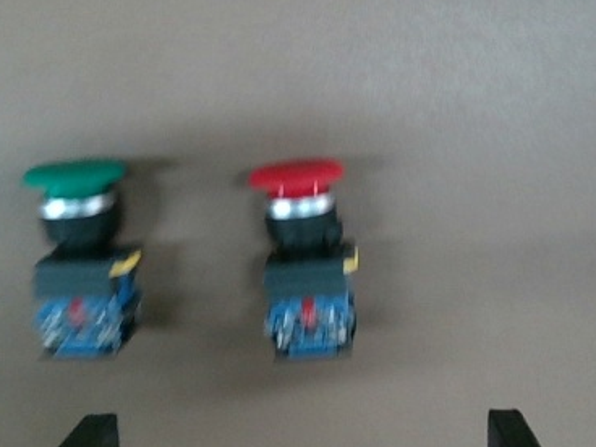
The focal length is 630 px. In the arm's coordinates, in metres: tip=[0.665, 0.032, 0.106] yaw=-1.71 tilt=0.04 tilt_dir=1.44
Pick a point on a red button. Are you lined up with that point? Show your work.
Red button: at (305, 268)
Where the gripper would land: (324, 315)
Gap right in the picture ≈ -0.008 m
Gap up in the picture ≈ 0.019 m
Picture right, in the arm's axes = (cos(yaw), sin(yaw)) = (cos(-1.71), sin(-1.71)) = (-0.139, -0.990)
Picture up, in the arm's axes = (-sin(yaw), cos(yaw)) = (0.990, -0.139)
Move = gap right · picture right + gap up · picture up = -0.008 · (-0.139, -0.990) + 0.019 · (0.990, -0.139) = (0.020, 0.005) m
Target = tip + move = (0.665, 0.032) + (0.020, 0.005) = (0.685, 0.037) m
Length of the move = √(0.020² + 0.005²) = 0.021 m
Lined up (within 0.02 m)? 0.021 ≥ 0.02, so no
